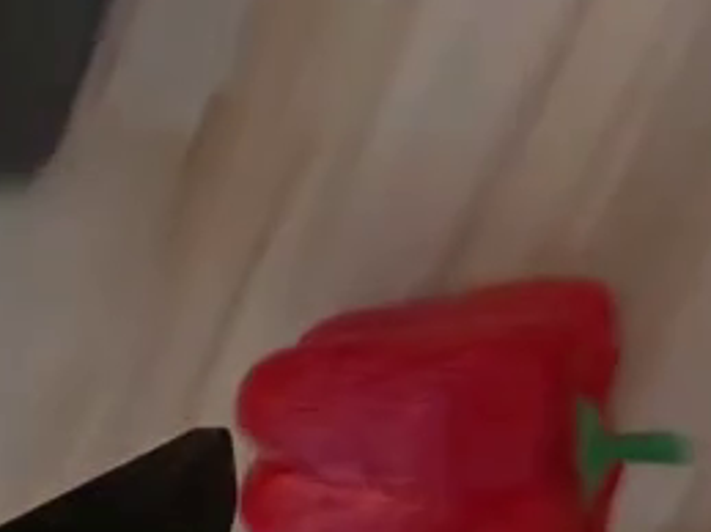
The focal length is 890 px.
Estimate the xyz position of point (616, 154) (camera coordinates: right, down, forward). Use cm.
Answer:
(6.1, -2.6, 20.2)

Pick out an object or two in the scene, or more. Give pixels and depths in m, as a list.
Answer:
- red pepper [432,453]: 0.155 m

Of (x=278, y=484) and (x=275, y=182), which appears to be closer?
(x=278, y=484)

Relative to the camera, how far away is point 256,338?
0.226 meters

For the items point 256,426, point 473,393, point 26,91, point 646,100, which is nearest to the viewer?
point 473,393

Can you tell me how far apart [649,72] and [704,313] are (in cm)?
5.8

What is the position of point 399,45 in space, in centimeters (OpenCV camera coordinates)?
(1.1, -5.1, 21.1)

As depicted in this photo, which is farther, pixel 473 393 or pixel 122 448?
pixel 122 448

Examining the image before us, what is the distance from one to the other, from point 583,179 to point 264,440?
0.094m

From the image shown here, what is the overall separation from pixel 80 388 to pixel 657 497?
14.9 centimetres

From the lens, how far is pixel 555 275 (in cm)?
20.8

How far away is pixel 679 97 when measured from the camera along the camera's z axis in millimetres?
198

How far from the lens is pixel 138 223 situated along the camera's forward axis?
23.0 centimetres

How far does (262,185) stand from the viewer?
222 millimetres

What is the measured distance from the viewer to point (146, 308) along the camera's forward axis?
232 millimetres

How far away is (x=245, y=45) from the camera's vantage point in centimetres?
21.9

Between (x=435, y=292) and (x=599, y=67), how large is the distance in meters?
0.065

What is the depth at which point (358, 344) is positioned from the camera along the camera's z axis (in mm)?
168
